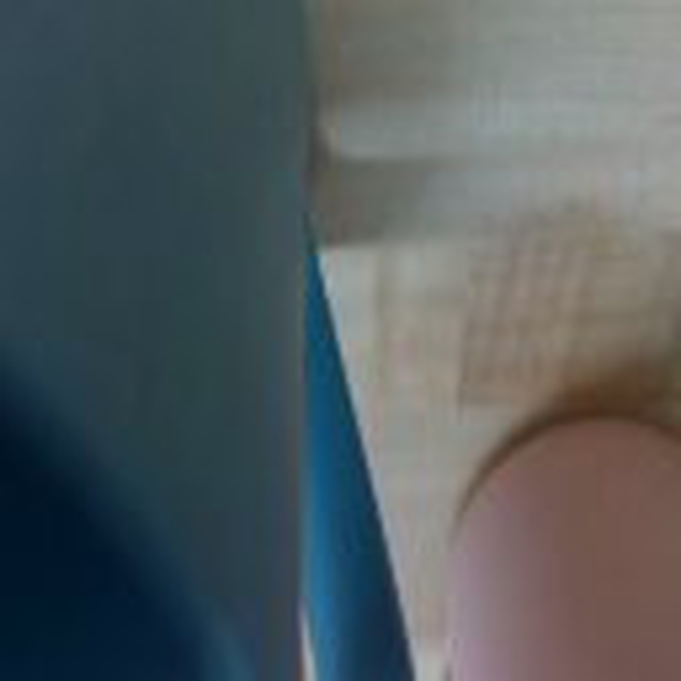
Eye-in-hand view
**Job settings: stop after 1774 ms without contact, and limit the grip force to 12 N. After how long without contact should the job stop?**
The job should stop after 1774 ms without contact.

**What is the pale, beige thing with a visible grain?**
A light wooden surface

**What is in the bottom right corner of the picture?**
It is a smooth pink object with a rounded top end, though exactly what it is isn't clear.

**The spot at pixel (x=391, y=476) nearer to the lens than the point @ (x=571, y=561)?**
No.

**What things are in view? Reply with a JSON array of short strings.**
["large grey-blue object", "narrow blue object", "pink object with a rounded end", "light wooden surface"]

